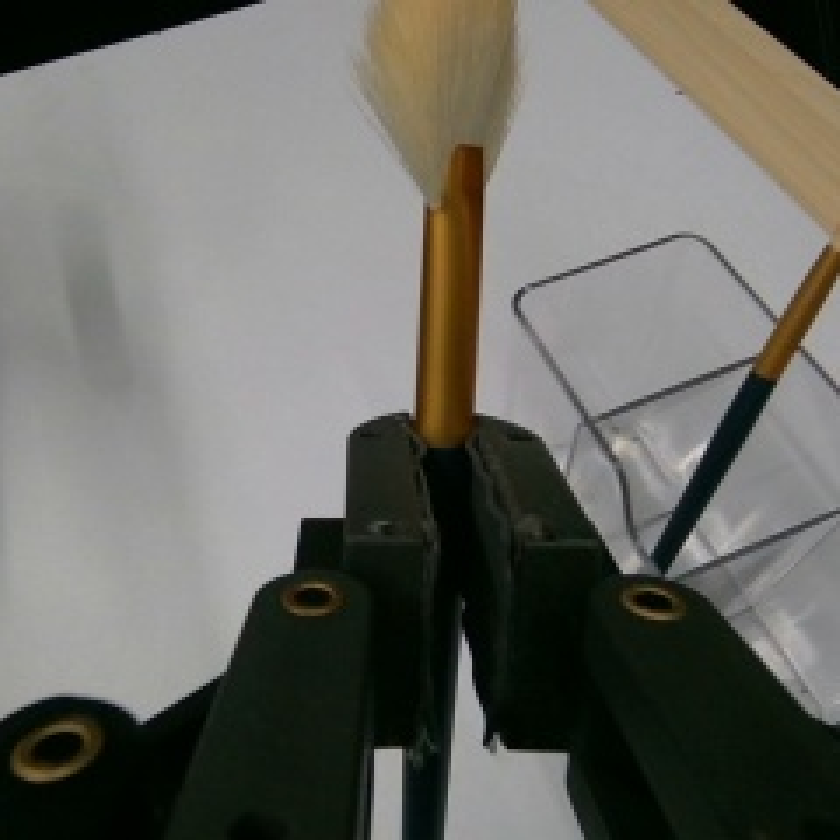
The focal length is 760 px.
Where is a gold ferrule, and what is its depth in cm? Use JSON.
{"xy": [453, 218], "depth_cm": 9.1}
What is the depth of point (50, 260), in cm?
37.9
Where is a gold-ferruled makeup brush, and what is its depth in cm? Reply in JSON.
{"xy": [439, 61], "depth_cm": 8.7}
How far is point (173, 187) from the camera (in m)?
0.399
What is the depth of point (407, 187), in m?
0.383
